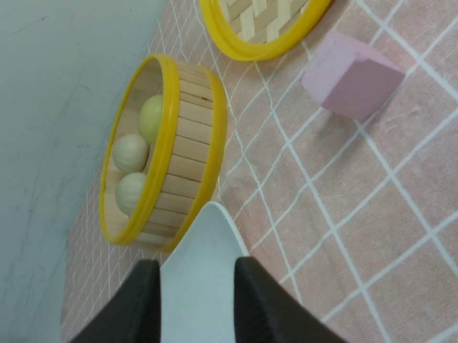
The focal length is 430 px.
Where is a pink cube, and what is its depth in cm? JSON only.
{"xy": [351, 77], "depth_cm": 23.3}
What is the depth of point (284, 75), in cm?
34.9
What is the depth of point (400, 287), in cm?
21.4
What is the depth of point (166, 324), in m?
0.448
